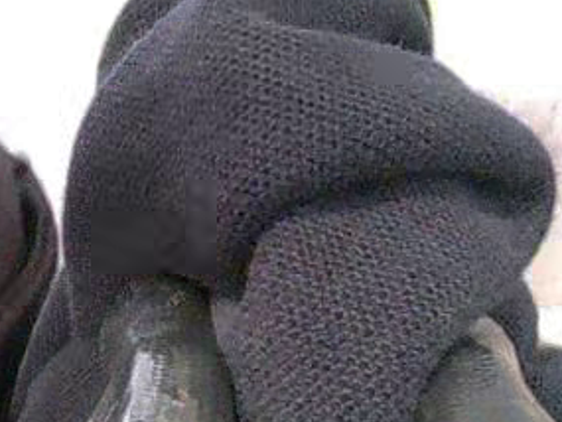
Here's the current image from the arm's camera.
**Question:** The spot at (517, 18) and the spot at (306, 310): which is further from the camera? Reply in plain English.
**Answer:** Comparing how far the spot at (517, 18) and the spot at (306, 310) are from the camera, the farther is the spot at (517, 18).

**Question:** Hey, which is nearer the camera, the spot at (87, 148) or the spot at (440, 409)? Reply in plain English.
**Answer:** Comparing the spot at (87, 148) with the spot at (440, 409), the nearer to the camera is the spot at (440, 409).

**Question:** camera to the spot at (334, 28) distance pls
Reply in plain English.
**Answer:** From the viewpoint of this photo, the spot at (334, 28) is 8.6 cm away.

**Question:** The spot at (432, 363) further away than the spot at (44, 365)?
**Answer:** no

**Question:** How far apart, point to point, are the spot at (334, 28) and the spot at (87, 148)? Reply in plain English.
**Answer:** The segment joining the spot at (334, 28) and the spot at (87, 148) has a length of 2.9 cm.

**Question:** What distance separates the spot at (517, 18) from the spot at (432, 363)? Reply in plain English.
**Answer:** The Euclidean distance from the spot at (517, 18) to the spot at (432, 363) measures 16.3 cm.

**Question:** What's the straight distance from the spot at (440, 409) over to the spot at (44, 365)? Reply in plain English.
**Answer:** A string stretched from the spot at (440, 409) to the spot at (44, 365) would measure 5.8 cm.

